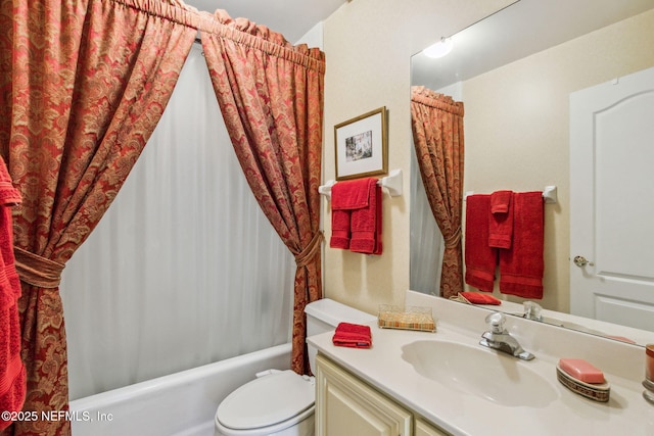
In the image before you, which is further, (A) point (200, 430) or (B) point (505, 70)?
(A) point (200, 430)

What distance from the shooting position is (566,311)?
894 mm

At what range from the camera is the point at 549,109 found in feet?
3.02

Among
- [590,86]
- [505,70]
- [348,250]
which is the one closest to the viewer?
[590,86]

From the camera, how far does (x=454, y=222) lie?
120 centimetres

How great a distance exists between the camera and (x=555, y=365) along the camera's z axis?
0.87 metres

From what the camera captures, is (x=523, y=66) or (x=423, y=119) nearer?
(x=523, y=66)

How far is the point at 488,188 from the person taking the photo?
42.5 inches

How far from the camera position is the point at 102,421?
49.3 inches

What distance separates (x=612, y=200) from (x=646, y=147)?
0.49 feet

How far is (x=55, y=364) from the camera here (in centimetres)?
111

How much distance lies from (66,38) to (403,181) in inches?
61.0

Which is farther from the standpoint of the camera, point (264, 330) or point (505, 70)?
point (264, 330)

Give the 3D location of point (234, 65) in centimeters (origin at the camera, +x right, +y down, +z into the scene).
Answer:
(-49, -81, 154)

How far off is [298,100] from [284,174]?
0.47 m

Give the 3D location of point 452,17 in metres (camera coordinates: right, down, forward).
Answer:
(0.52, -0.83, 1.20)

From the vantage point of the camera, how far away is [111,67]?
1.26 meters

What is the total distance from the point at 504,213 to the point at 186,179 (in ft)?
4.92

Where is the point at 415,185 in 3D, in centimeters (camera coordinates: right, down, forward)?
(41, -15, 133)

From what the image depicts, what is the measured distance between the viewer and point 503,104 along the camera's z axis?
3.40 feet

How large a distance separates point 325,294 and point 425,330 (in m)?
0.84

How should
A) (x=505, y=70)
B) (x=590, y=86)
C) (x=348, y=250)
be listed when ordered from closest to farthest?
(x=590, y=86) → (x=505, y=70) → (x=348, y=250)

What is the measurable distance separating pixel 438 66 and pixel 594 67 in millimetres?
541
